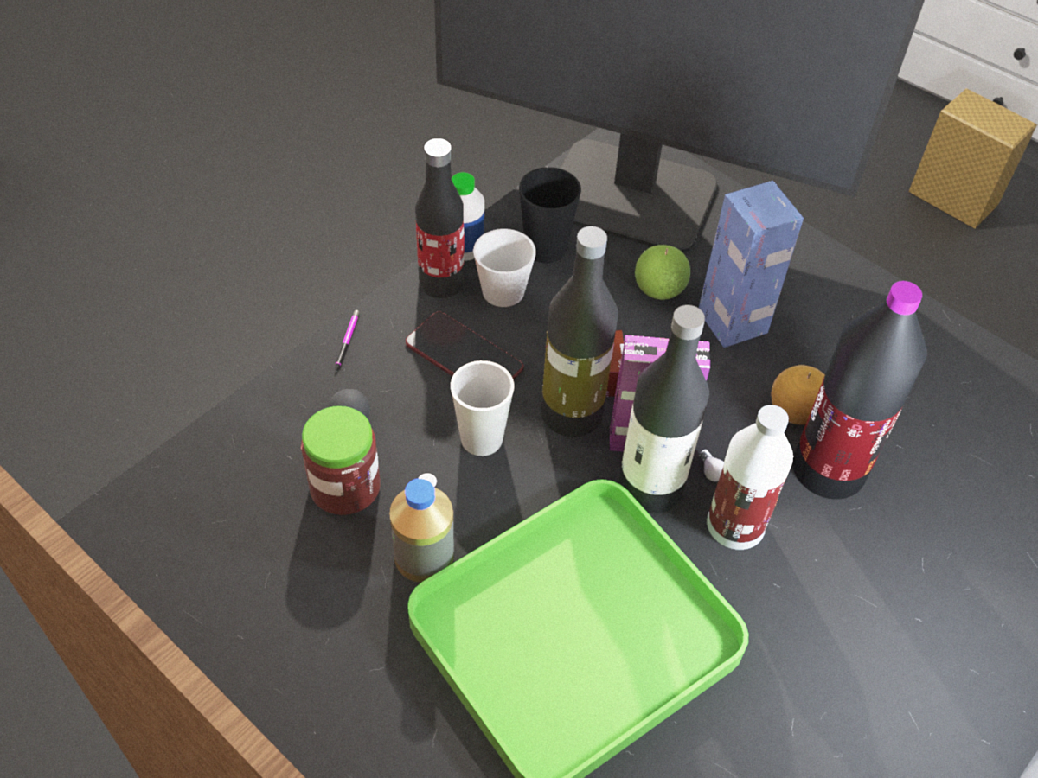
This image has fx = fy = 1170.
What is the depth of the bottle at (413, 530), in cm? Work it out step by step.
Physical size ~ 6.3 cm
Opposite edges: (392, 531), (453, 529)
Apparent size = sqrt((453 - 392)**2 + (531 - 529)**2) = 61 px
Distance from the camera = focal length * physical size / apparent size = 1170 * 6.3 / 61 = 120.8 cm
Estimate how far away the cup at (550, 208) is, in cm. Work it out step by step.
Physical size ~ 12.6 cm
Opposite edges: (550, 167), (550, 262)
Apparent size = 262 - 167 = 95 px
Distance from the camera = focal length * physical size / apparent size = 1170 * 12.6 / 95 = 155.2 cm
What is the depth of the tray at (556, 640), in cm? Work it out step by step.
Physical size ~ 29.6 cm
Opposite edges: (464, 706), (682, 552)
Apparent size = sqrt((682 - 464)**2 + (706 - 552)**2) = 267 px
Distance from the camera = focal length * physical size / apparent size = 1170 * 29.6 / 267 = 129.7 cm
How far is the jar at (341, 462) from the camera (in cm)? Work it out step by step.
Physical size ~ 12.5 cm
Opposite edges: (331, 407), (352, 513)
Apparent size = sqrt((352 - 331)**2 + (513 - 407)**2) = 108 px
Distance from the camera = focal length * physical size / apparent size = 1170 * 12.5 / 108 = 135.4 cm
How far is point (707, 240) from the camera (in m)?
1.618
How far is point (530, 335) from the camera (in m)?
1.503
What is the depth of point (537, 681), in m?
1.215
